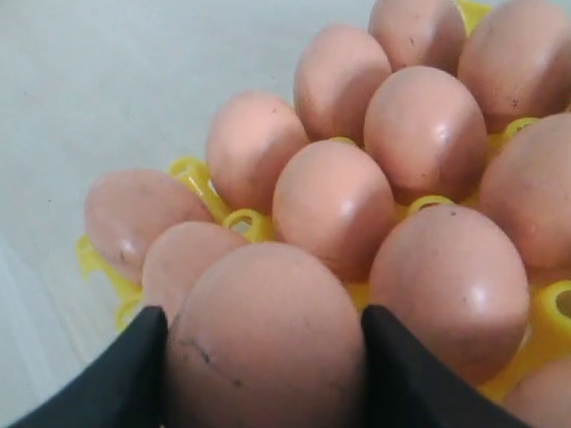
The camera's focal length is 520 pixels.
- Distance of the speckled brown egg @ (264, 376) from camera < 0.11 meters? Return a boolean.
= True
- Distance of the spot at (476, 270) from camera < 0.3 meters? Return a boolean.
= True
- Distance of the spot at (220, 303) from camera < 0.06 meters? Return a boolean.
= False
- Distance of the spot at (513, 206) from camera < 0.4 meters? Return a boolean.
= True
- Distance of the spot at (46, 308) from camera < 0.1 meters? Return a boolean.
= False
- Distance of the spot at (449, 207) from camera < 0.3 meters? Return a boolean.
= True
